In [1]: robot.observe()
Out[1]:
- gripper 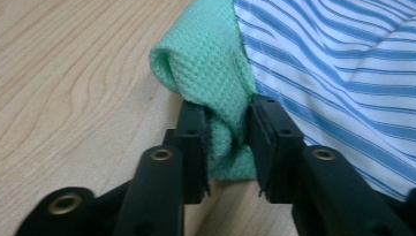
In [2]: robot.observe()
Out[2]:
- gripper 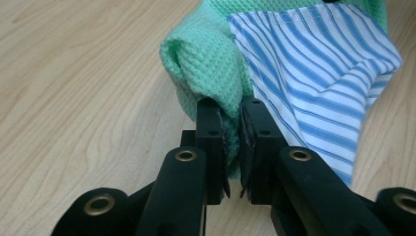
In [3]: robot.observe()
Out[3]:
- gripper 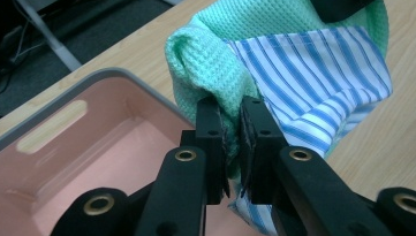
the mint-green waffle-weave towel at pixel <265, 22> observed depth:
134 mm
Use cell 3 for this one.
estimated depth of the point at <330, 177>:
64 mm
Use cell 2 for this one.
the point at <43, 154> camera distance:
155 mm
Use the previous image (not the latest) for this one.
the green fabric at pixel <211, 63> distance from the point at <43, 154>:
126 mm
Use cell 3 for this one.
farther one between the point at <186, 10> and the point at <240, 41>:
The point at <186, 10>
